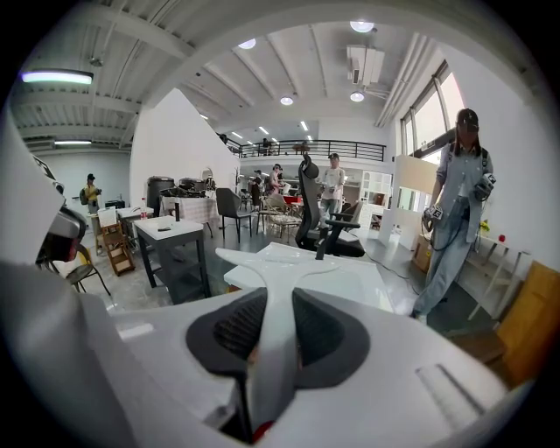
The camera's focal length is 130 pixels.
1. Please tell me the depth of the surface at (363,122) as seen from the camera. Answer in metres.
4.114 metres.
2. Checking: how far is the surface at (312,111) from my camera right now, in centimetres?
473.5 centimetres.
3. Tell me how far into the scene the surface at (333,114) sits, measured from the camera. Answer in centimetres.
450.4 centimetres.
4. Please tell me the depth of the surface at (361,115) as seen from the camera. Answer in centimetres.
404.0 centimetres.
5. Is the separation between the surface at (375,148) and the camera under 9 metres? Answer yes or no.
Yes.
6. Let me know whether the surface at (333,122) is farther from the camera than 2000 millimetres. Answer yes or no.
Yes.
